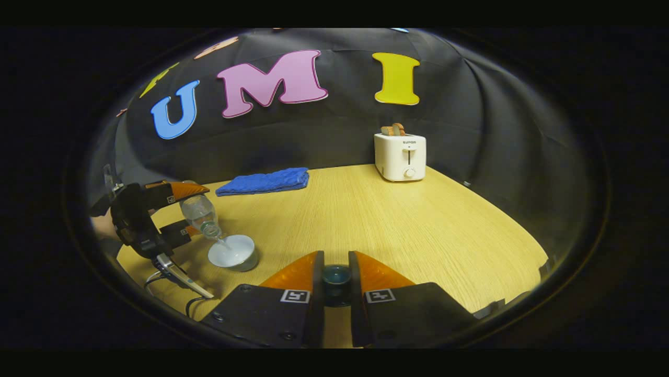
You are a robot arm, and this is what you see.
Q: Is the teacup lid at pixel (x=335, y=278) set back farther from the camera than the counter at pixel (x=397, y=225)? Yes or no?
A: No
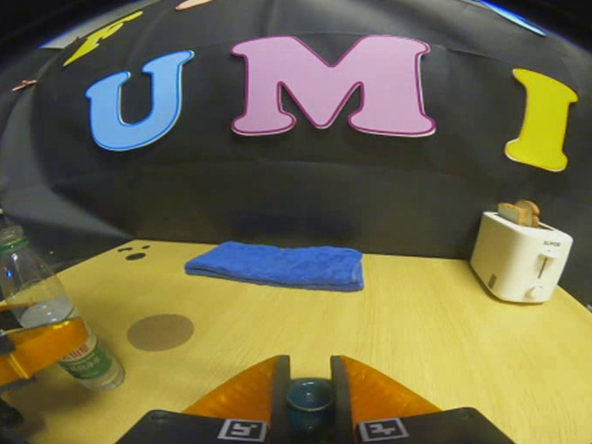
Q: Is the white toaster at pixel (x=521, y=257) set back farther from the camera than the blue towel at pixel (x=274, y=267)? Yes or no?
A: No
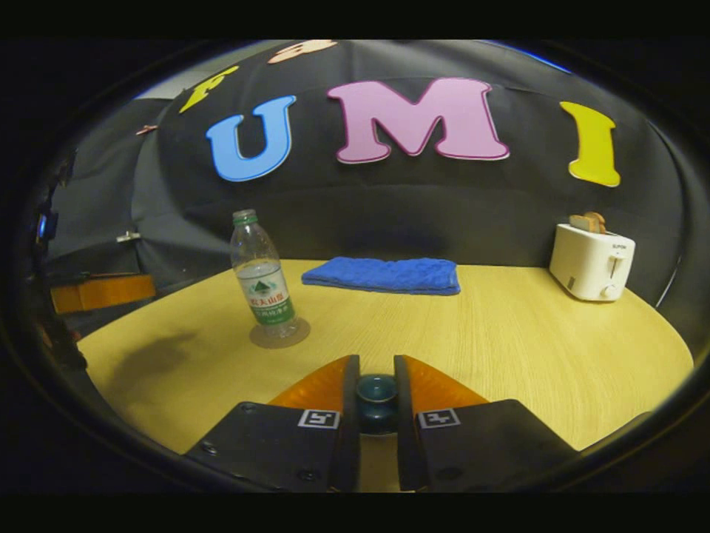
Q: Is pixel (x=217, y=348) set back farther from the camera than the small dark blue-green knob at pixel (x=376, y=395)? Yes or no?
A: Yes
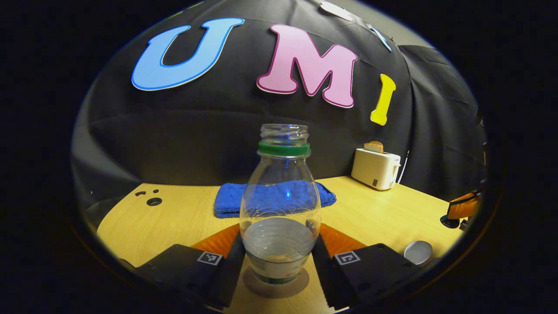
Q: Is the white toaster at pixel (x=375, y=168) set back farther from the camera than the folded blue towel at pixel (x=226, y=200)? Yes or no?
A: Yes
